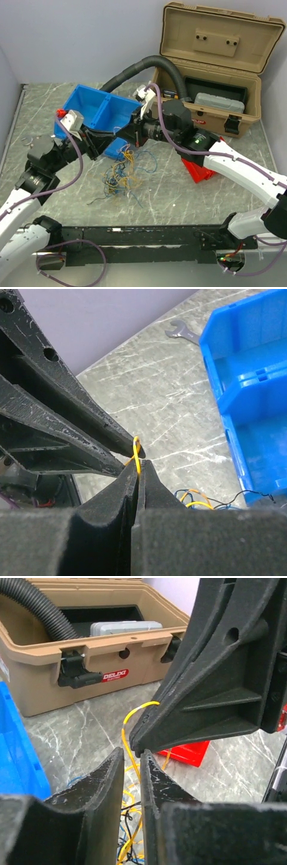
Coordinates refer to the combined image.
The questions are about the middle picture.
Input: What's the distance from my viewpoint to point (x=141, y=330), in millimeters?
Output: 657
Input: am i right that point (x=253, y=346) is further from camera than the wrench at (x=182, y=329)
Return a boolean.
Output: false
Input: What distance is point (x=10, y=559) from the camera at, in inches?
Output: 1.2
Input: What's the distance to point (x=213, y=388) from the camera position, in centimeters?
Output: 43.4
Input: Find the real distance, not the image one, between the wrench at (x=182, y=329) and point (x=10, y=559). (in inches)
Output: 24.8
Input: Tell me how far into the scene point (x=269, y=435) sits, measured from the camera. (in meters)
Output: 0.419
